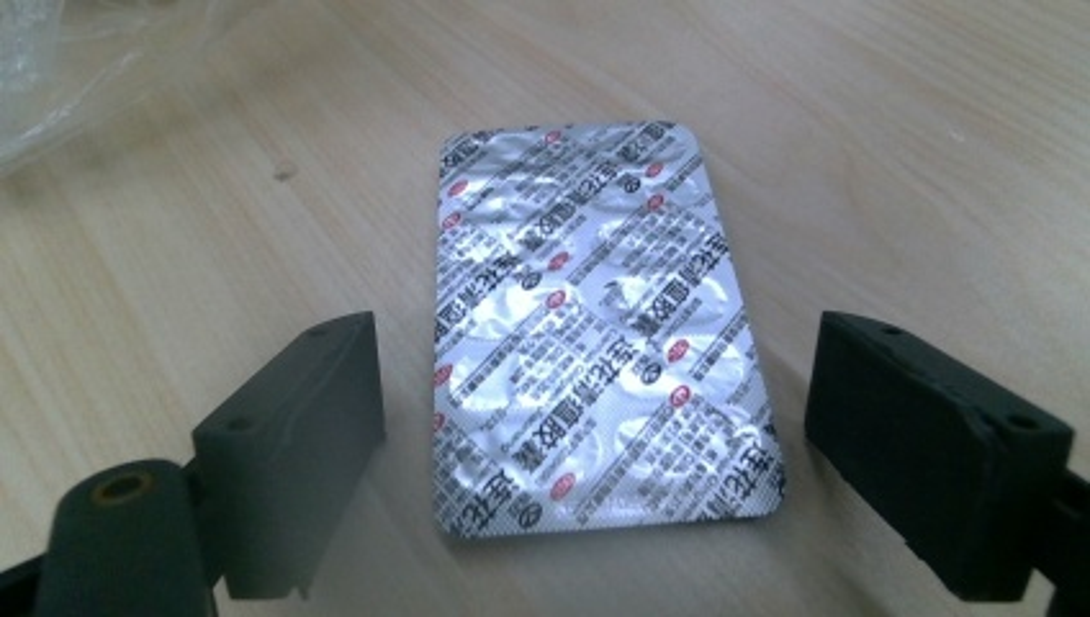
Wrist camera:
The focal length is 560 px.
The silver foil blister pack seen at (602, 430): how wide? [metres]

0.059 meters

Please tell me the depth of the silver foil blister pack seen at (602, 430) as seen from the camera. [metres]

0.098 meters

